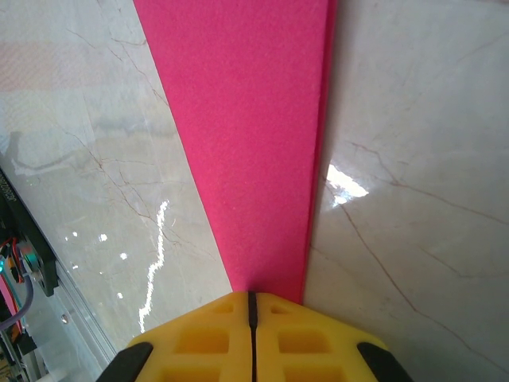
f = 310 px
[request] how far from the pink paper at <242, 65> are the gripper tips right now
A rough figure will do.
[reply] 7 centimetres in a straight line.
